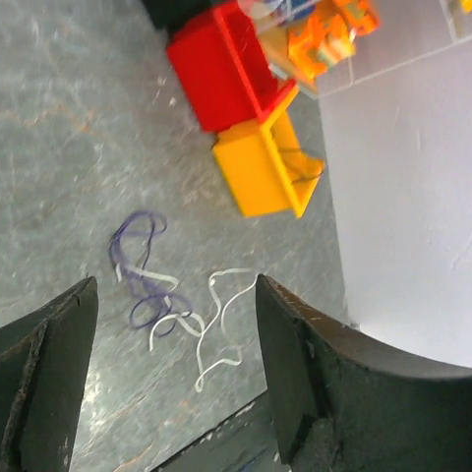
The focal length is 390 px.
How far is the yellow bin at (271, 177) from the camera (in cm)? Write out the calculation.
Actual span ≈ 12.3 cm
Edges: (255, 120), (301, 216)
Span in pixels = √((301 - 255)² + (216 - 120)²) = 106 px
Distance = focal length × actual span / span in pixels = 390 × 12.3 / 106 = 45.3 cm
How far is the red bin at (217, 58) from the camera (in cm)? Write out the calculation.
Actual span ≈ 12.8 cm
Edges: (189, 21), (259, 121)
Span in pixels = √((259 - 189)² + (121 - 21)²) = 122 px
Distance = focal length × actual span / span in pixels = 390 × 12.8 / 122 = 40.9 cm
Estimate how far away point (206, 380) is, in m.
0.404
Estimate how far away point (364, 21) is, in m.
0.633
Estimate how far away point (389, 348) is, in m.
0.081
